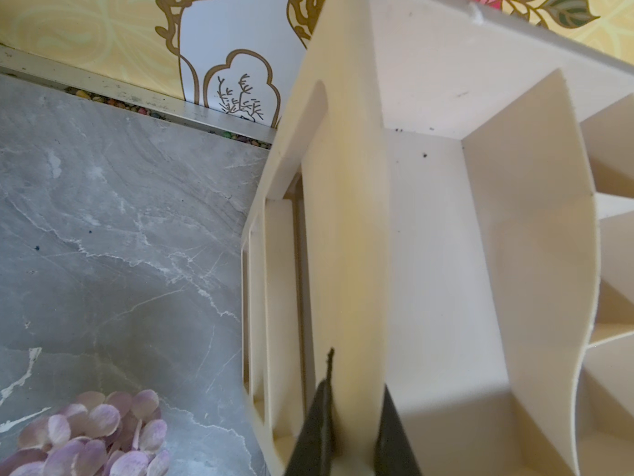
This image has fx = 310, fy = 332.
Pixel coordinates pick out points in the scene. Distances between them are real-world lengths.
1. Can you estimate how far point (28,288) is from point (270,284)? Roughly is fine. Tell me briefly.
approx 231mm
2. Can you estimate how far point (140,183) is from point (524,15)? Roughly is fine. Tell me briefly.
approx 365mm
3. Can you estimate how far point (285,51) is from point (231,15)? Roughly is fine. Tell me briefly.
approx 50mm
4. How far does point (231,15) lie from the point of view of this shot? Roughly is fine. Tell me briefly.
I'd estimate 254mm.
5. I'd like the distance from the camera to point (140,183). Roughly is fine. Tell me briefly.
Around 318mm.
